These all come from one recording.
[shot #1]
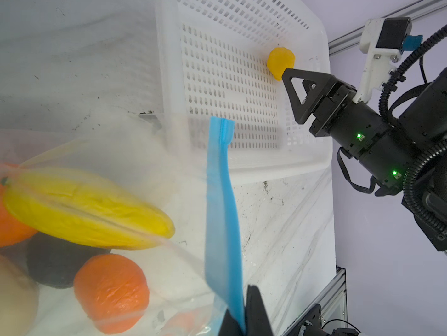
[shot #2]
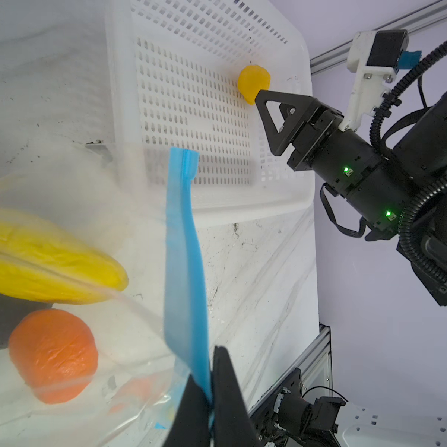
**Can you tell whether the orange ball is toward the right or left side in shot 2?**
Left.

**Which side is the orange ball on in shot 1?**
Left.

